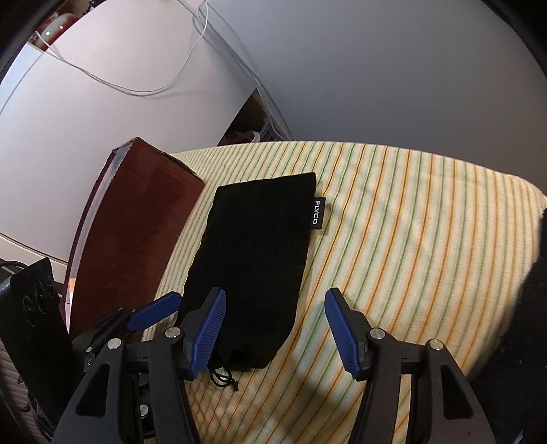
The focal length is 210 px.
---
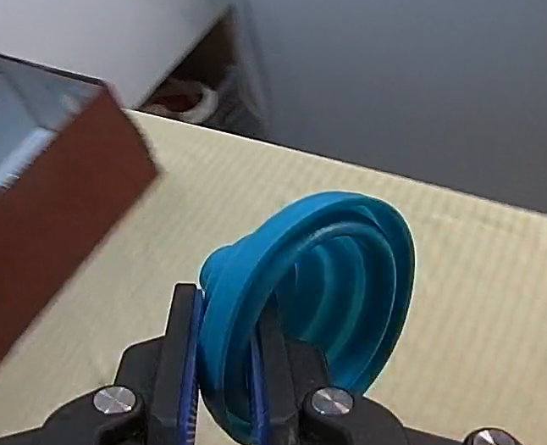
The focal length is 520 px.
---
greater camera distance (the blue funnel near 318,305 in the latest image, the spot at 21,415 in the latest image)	The spot at 21,415 in the latest image.
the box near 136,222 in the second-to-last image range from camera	17.7 centimeters.
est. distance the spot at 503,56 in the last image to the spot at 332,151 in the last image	40.9 centimeters.
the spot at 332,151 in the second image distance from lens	96.1 centimeters.
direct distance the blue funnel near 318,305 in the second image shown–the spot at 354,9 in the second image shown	63.5 centimeters.
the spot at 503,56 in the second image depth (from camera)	60.9 centimeters.
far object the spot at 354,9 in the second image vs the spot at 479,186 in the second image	The spot at 479,186 in the second image.
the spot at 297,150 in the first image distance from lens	17.7 centimeters.
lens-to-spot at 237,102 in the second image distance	90.4 centimeters.
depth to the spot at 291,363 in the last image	9.3 centimeters.
